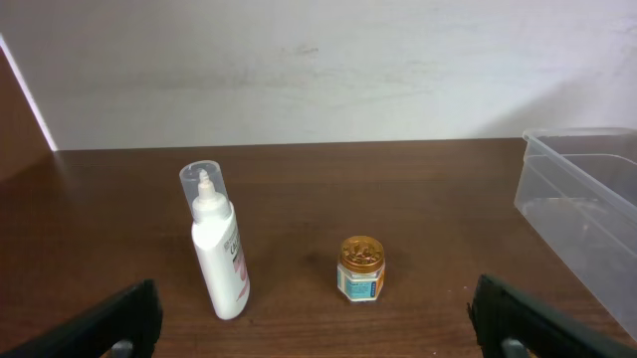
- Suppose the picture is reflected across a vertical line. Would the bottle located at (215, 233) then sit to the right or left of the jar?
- Right.
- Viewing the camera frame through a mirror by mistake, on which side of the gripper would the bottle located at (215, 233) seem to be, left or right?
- Right.
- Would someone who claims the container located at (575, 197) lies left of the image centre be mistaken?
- Yes.
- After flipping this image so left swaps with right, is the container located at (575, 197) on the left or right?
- Left.
